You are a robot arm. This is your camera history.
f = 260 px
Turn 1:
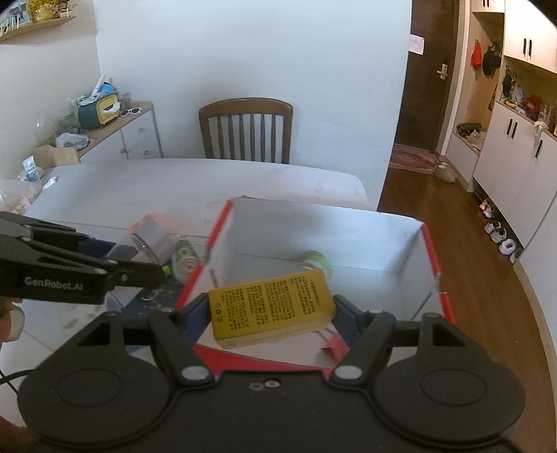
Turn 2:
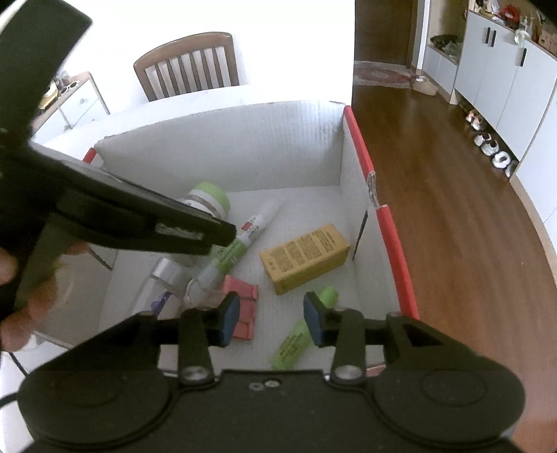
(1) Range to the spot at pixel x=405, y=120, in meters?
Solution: ~1.577m
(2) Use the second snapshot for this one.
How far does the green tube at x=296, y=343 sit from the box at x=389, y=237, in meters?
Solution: ~0.115m
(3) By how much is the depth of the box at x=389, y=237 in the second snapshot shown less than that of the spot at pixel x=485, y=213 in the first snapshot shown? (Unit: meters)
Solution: 1.553m
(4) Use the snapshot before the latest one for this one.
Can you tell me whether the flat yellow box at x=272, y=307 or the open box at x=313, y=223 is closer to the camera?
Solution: the flat yellow box
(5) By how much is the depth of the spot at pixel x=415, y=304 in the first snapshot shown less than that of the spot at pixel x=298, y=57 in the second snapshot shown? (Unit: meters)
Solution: 0.654m
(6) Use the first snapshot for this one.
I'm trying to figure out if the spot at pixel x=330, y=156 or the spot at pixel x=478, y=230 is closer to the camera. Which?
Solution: the spot at pixel x=330, y=156
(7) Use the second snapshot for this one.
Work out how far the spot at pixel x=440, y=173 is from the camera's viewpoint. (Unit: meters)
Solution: ~1.287m
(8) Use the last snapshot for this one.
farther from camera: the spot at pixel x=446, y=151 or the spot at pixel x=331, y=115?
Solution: the spot at pixel x=446, y=151
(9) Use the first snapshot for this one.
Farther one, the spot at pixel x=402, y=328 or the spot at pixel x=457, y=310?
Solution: the spot at pixel x=457, y=310
